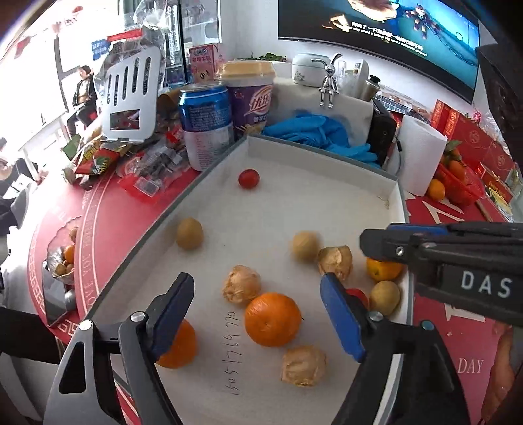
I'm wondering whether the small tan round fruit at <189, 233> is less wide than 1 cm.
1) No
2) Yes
1)
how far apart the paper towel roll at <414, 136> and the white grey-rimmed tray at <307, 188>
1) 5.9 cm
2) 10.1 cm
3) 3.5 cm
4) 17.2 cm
4)
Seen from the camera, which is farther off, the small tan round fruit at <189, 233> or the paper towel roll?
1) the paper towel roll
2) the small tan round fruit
1)
